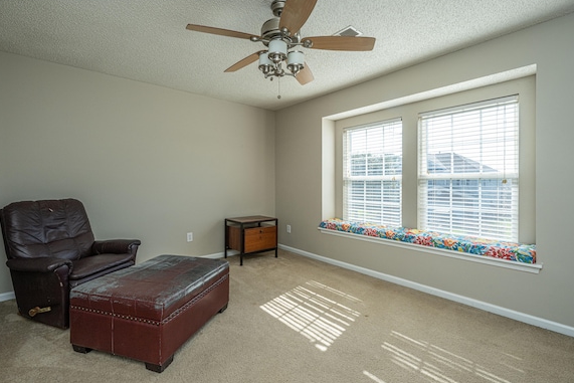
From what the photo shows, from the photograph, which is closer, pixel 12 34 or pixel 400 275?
pixel 12 34

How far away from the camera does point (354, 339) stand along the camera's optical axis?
221cm

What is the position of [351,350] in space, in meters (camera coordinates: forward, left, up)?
(2.06, -0.46, -1.14)

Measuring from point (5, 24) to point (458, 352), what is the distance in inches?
172

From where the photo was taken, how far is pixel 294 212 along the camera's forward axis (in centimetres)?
474

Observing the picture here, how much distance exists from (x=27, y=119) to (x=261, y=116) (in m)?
3.12

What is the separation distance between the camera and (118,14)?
210cm

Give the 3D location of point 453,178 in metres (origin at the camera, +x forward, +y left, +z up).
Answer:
(3.15, -1.83, 0.15)

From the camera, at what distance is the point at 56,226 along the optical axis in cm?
263

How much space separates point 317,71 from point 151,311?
9.46ft

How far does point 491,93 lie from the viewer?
286 cm

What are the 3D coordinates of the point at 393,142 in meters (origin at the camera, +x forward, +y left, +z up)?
(3.69, -1.38, 0.65)

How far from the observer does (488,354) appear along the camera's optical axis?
205 cm

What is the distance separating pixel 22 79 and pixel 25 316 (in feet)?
7.58

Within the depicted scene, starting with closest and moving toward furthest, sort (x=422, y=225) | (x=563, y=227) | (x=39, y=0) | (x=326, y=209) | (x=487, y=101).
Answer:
(x=39, y=0) < (x=563, y=227) < (x=487, y=101) < (x=422, y=225) < (x=326, y=209)

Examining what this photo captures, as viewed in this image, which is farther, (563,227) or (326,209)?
(326,209)

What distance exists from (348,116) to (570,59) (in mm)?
2308

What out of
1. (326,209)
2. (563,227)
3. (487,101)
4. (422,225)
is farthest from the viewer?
(326,209)

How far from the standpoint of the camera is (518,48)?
96.5 inches

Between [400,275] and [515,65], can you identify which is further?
[400,275]

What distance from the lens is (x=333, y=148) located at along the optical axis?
4411mm

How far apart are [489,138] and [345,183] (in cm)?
189

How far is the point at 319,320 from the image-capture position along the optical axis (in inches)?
98.0
